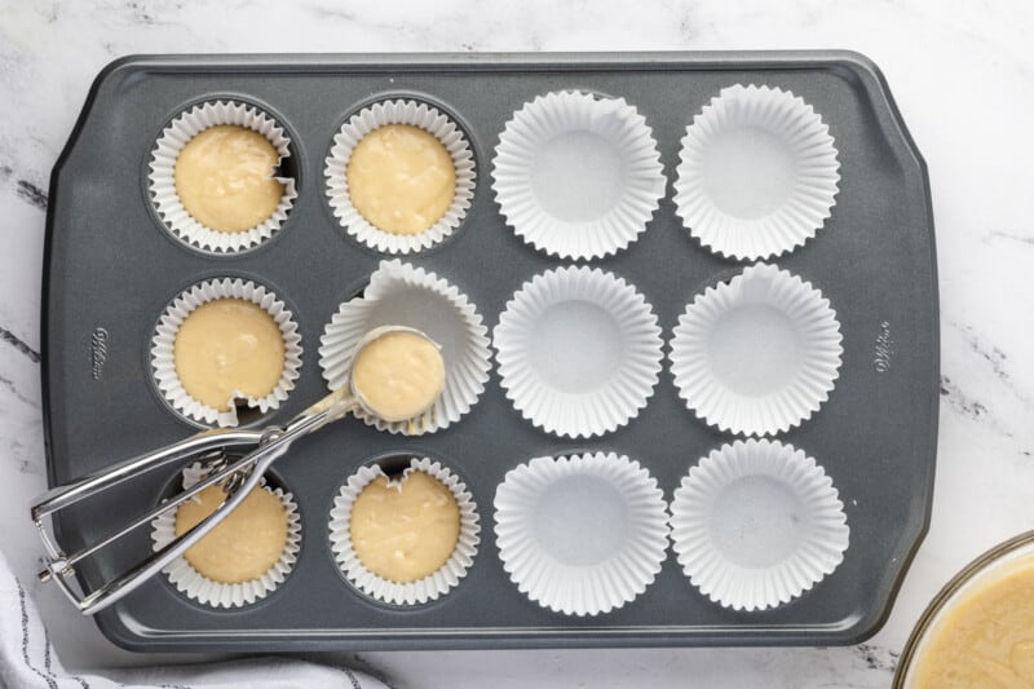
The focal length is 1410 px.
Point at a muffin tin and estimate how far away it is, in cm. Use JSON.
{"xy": [489, 272], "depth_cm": 62.9}
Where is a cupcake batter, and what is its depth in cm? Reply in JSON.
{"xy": [235, 535], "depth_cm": 63.4}
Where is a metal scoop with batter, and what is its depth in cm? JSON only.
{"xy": [217, 473], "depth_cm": 58.7}
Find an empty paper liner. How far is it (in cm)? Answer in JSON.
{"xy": [756, 173], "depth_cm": 64.5}
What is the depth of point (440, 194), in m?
0.634
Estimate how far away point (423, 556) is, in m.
0.639
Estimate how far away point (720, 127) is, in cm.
63.4
